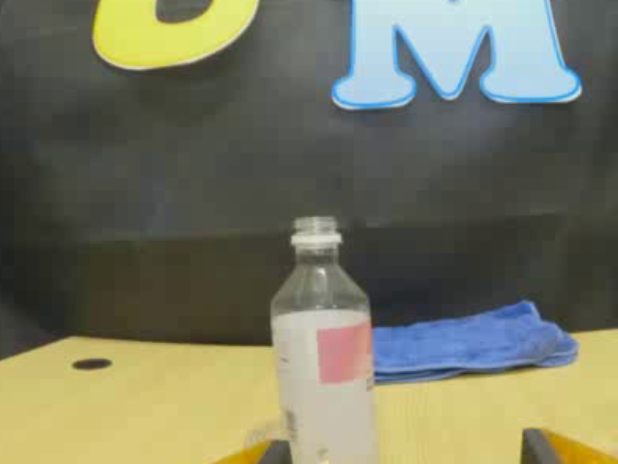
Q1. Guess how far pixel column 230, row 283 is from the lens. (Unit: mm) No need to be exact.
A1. 741 mm.

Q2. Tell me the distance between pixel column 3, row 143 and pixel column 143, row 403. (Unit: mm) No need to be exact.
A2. 599 mm.

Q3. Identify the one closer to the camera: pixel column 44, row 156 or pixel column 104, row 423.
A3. Pixel column 104, row 423.

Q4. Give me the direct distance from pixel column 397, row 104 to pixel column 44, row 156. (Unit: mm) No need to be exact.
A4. 585 mm.

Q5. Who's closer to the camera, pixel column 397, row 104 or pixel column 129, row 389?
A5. Pixel column 129, row 389.

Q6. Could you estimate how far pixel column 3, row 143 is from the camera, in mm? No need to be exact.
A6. 774 mm.

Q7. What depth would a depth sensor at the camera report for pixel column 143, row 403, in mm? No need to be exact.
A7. 498 mm.

